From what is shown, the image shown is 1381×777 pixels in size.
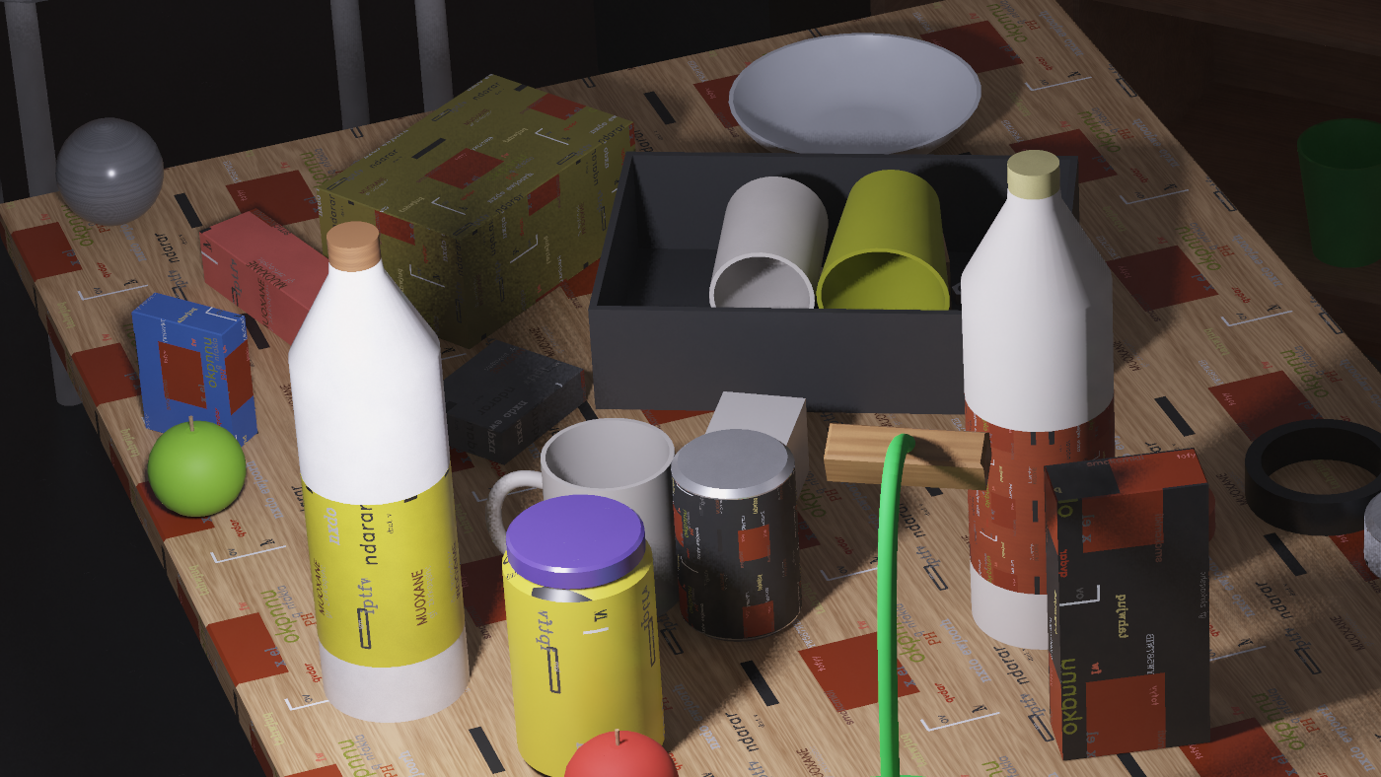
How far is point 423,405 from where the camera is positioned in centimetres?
332.1

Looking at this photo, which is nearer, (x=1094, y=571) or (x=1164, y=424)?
(x=1094, y=571)

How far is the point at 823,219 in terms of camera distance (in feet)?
12.35

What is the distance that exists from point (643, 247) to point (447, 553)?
1.726 ft

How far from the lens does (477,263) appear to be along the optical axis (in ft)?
12.30

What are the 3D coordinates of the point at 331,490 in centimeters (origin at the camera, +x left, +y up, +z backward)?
(20.8, -5.9, -334.1)

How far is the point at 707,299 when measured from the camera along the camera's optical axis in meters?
3.80

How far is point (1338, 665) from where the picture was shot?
3420 millimetres

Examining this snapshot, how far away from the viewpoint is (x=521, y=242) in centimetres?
378.2

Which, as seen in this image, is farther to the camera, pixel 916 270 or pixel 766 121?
pixel 766 121

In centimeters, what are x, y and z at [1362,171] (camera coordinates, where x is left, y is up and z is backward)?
(-58.0, 18.8, -497.9)

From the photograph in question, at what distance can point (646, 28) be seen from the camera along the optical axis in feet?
18.76

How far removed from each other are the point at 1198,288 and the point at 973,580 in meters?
0.41

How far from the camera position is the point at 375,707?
11.210 feet

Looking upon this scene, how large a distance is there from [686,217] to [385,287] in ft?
1.88

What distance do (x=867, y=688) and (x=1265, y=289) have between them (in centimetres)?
51.1

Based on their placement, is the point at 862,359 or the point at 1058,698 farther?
the point at 862,359

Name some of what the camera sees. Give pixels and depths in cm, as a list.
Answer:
- jar [580,627]: 329.3 cm
- bottle [378,492]: 333.4 cm
